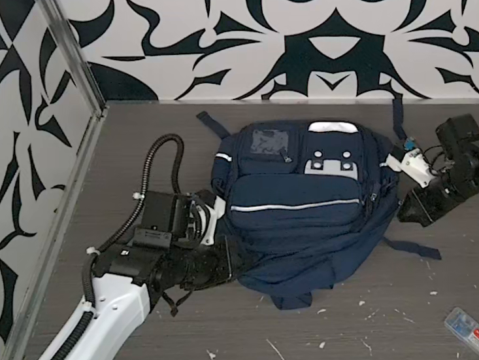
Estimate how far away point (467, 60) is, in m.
1.207
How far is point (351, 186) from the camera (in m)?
0.954
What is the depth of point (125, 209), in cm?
65.1
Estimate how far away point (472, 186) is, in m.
0.771
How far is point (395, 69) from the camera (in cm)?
122.9
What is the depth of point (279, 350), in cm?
86.1
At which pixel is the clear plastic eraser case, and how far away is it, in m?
(454, 323), 0.875 m
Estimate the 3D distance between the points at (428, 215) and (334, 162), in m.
0.266
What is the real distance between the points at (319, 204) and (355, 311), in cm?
20.9
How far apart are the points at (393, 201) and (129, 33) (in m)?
0.711
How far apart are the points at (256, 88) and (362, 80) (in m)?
0.269
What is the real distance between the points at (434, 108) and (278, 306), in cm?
67.4
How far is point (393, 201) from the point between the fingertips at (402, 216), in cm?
4.2
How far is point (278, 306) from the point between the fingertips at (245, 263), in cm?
9.0
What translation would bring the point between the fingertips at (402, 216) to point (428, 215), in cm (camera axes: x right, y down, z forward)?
2.3, -1.5, -10.9
